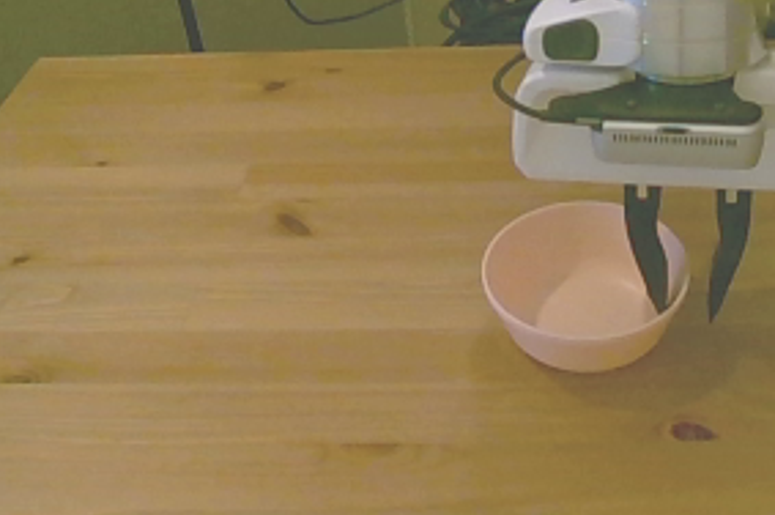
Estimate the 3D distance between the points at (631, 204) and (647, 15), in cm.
13.1
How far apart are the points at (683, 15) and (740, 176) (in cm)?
10.9
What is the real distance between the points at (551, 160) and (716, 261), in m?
0.113
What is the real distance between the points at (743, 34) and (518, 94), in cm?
12.8
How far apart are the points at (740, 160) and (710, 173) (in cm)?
1.9
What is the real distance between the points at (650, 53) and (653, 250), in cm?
14.0
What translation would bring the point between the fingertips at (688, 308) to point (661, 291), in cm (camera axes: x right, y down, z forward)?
-1.9, -1.2, -1.4
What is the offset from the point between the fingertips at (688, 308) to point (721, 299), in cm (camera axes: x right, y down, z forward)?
1.6, -0.8, -2.1
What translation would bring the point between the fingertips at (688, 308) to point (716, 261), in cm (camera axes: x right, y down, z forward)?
1.1, -3.2, -3.1
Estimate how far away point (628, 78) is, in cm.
58.7
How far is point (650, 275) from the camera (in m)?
0.647
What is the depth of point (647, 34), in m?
0.550
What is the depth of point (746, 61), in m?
0.558
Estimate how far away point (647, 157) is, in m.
0.606
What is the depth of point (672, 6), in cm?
53.9
